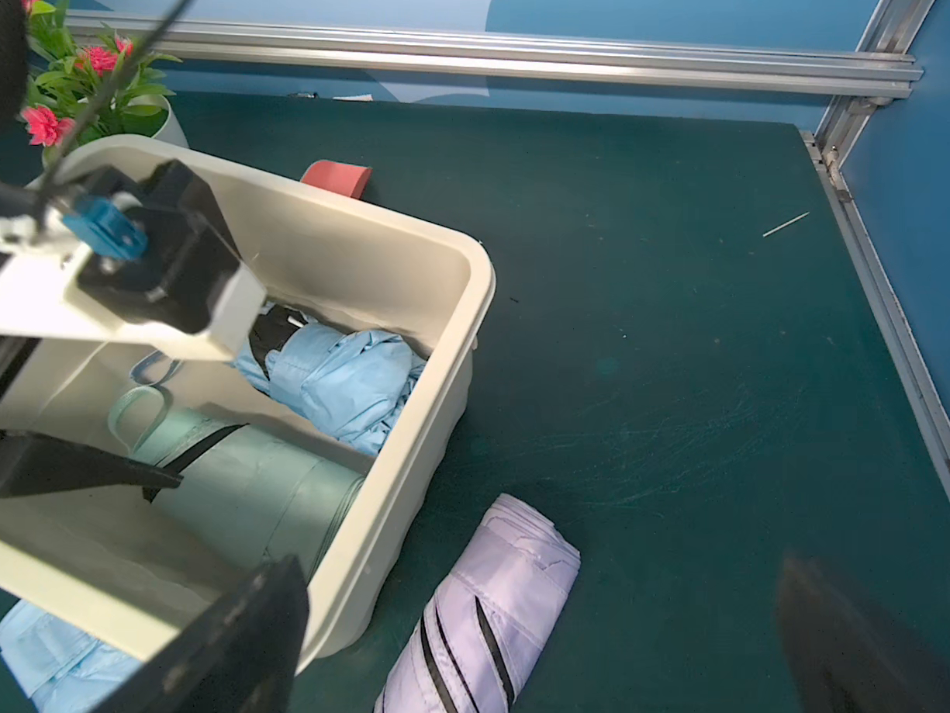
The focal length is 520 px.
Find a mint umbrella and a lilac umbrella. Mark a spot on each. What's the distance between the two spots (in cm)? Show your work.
Mint umbrella: at (266, 480), depth: about 33.0 cm
Lilac umbrella: at (475, 633), depth: about 28.2 cm
Difference across the image: about 15.1 cm
Depth difference = 33.0 - 28.2 = 4.8 cm
Straight-line distance = sqrt(difference across the image^2 + depth difference^2) = sqrt(15.1^2 + 4.8^2) = 15.8 cm
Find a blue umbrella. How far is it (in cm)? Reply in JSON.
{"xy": [338, 375], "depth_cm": 34.3}
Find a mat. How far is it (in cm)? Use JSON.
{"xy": [676, 343], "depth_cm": 44.3}
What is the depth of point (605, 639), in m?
0.318
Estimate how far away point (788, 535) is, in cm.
35.6
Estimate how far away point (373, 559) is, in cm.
26.2
